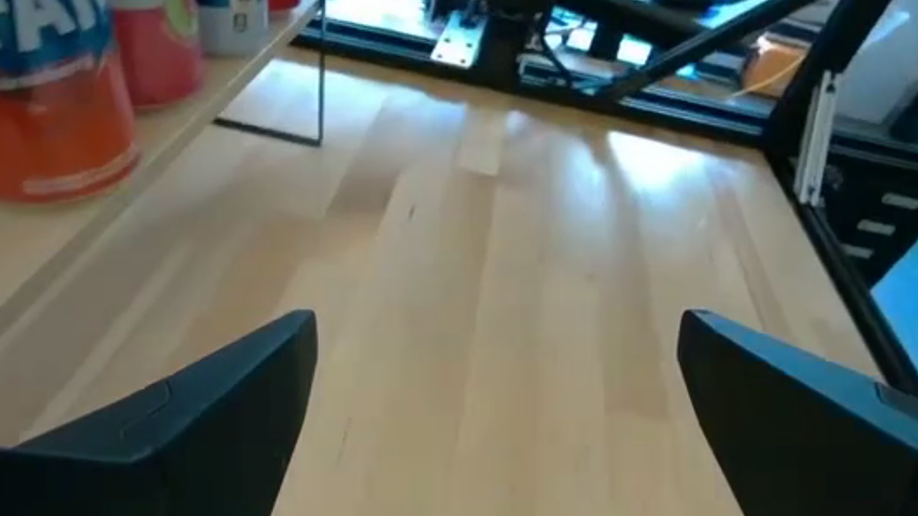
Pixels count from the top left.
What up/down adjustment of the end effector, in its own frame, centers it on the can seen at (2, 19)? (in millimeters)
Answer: Move the gripper 59 millimeters up.
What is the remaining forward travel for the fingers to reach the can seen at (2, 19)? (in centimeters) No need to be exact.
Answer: 10 centimeters in the pointing direction.
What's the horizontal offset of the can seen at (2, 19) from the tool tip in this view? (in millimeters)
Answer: Maybe 153 millimeters left.
